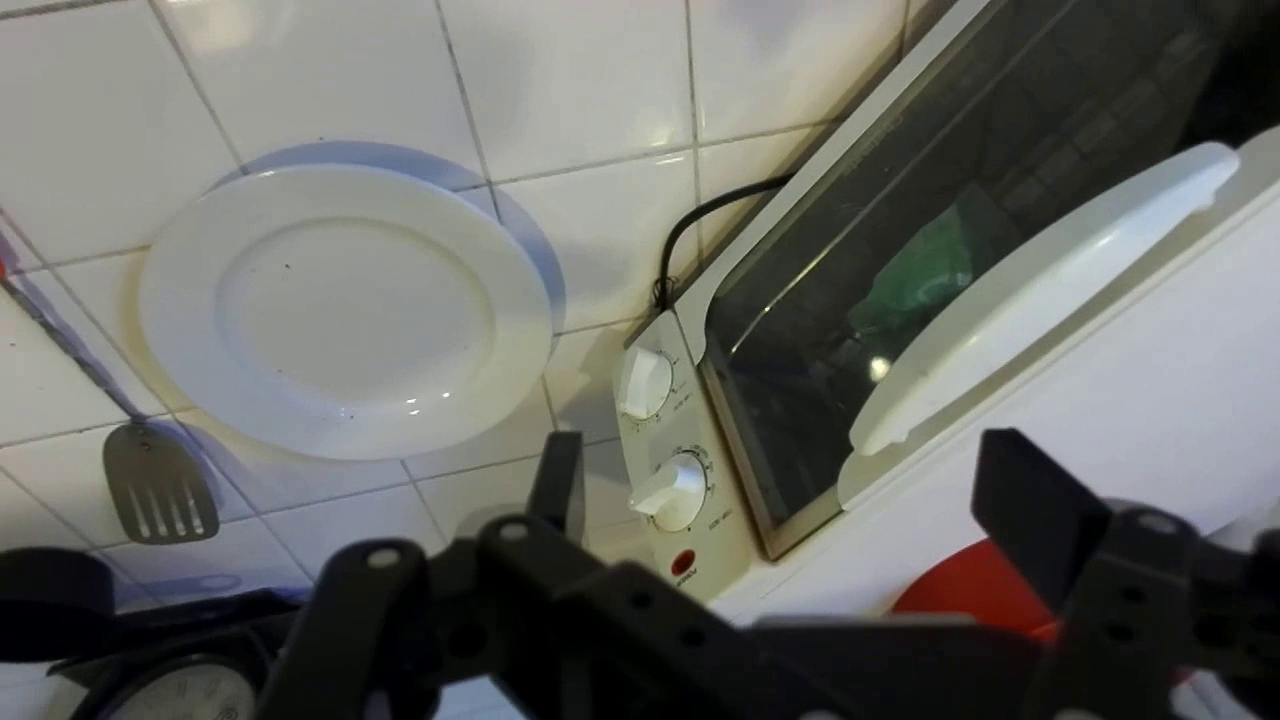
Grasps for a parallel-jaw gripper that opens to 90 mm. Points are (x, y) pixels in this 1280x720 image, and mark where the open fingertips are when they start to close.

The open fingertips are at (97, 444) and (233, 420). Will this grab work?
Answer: No

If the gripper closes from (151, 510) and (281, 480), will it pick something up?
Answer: No

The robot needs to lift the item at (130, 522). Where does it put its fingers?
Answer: [[100, 495], [234, 482]]

